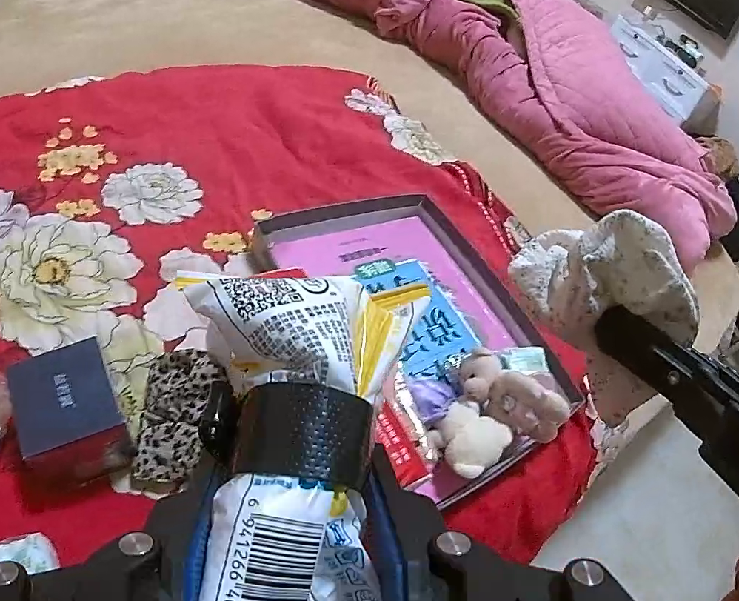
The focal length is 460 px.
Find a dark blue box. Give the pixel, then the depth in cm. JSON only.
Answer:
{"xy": [64, 400], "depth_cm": 23.6}

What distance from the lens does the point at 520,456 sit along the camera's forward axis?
0.355m

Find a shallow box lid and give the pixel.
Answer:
(515, 310)

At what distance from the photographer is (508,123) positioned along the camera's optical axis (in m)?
0.830

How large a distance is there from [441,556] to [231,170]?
50.7 centimetres

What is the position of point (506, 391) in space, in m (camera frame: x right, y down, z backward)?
(0.117, 0.074, -0.366)

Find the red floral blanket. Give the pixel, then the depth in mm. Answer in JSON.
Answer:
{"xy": [124, 133], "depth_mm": 486}

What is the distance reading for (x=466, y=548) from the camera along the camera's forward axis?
0.075 metres

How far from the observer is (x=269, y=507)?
7.5cm

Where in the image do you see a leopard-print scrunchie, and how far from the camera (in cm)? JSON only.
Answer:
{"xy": [175, 414], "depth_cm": 29.2}

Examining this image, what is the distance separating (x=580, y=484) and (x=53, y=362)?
1.644 feet

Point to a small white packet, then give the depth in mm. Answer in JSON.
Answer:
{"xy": [20, 550], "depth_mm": 197}

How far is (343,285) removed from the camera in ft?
0.356

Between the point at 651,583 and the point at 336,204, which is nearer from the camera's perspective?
the point at 336,204

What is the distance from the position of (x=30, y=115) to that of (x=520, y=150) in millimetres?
826

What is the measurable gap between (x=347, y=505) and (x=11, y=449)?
1.028ft

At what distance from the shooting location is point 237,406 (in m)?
0.100

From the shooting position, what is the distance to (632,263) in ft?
0.446

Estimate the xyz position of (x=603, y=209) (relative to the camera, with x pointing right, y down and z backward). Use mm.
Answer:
(423, -167, -728)

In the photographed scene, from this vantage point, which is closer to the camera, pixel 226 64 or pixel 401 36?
pixel 226 64

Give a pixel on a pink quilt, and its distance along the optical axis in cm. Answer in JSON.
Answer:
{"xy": [546, 67], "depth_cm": 84.6}

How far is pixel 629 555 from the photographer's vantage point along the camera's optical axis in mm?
909

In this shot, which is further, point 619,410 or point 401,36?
point 401,36
